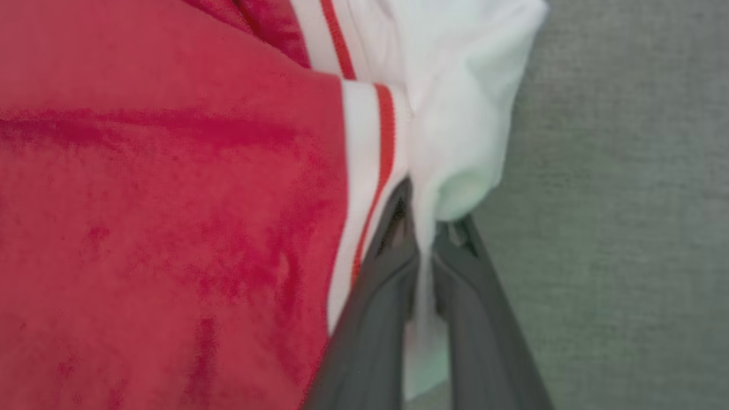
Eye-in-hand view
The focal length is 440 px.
### Not the pixel distance, the real one: how far is pixel [360, 19] from pixel [256, 203]? [inches]
About 2.4 inches

### Report the point-to-point distance between pixel [532, 264] and pixel [549, 232]. [inches]
About 0.4 inches

### In this picture, how far from the camera is pixel [568, 93]? [inches]
About 4.4 inches

### Estimate depth: pixel [256, 203]. [inches]
About 5.2 inches

### Range to pixel [542, 261]? [inches]
About 4.6 inches

